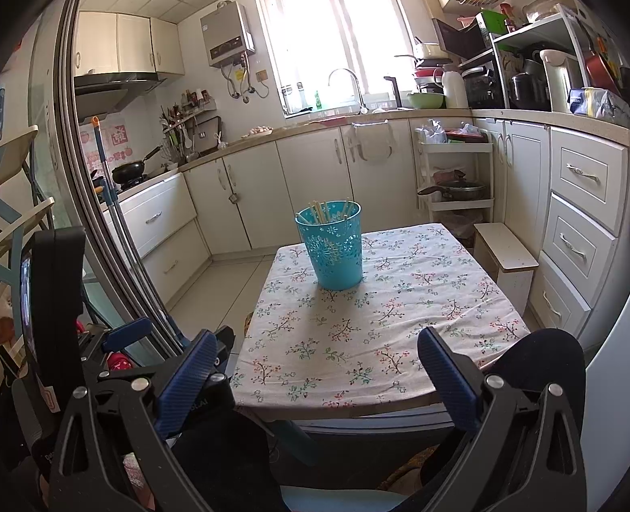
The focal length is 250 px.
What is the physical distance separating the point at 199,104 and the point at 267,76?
582 millimetres

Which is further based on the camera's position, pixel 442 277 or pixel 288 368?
pixel 442 277

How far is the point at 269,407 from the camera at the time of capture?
0.980ft

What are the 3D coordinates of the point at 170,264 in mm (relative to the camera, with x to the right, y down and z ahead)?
(-899, 45, 1353)

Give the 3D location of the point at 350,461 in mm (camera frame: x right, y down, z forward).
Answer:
(96, 568, 504)

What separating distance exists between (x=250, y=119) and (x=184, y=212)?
895 mm

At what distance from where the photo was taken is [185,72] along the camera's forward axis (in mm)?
1493

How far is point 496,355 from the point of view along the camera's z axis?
0.266 m

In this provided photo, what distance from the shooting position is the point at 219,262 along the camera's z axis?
1780mm

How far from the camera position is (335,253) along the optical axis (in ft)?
1.531

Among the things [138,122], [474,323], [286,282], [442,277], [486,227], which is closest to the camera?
[474,323]

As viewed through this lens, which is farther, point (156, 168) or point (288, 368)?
point (156, 168)

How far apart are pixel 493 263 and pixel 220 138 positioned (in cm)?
198.3

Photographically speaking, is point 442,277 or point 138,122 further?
point 138,122

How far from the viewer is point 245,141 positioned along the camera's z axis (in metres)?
1.310

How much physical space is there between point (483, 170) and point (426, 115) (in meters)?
0.410

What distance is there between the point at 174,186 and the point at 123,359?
1.246 m

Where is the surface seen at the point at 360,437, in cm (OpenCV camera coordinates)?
(13.1, 52.5, 56.7)

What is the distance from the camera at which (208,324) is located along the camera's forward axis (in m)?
1.167

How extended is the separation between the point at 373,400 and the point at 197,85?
234.0 cm

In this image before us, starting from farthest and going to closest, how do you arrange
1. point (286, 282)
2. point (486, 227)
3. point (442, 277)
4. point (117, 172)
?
1. point (117, 172)
2. point (486, 227)
3. point (286, 282)
4. point (442, 277)

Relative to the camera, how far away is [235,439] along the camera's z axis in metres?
0.283

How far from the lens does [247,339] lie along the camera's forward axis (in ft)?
1.412
